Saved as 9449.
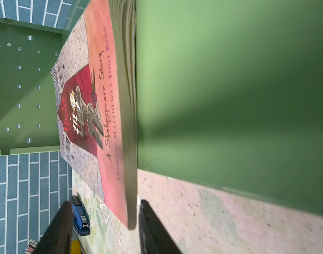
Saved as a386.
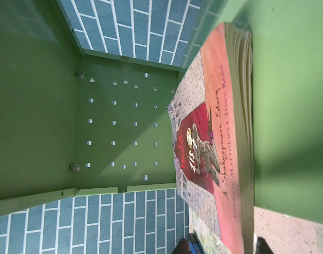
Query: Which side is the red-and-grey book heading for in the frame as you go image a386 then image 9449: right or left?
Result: Left
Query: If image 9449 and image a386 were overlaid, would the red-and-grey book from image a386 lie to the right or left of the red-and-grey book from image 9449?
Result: Right
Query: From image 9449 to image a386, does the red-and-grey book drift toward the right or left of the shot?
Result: Right
